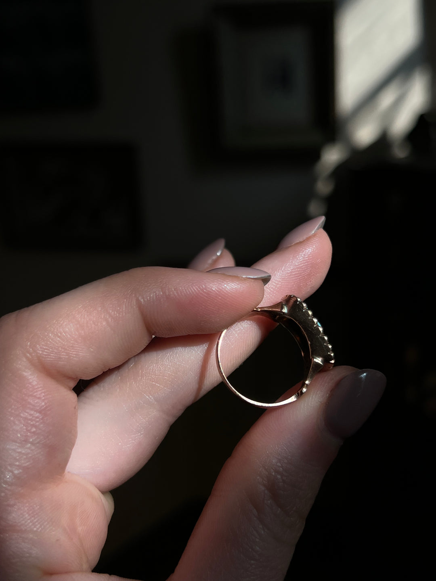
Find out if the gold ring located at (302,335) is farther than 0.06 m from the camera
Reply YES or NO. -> YES
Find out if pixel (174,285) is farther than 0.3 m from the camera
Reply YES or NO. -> NO
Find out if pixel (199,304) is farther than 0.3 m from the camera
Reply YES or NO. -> NO
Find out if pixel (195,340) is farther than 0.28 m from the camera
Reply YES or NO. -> NO
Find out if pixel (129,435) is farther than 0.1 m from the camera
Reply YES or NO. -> YES
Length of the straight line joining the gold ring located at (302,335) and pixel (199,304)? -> Straight line: 22 mm.
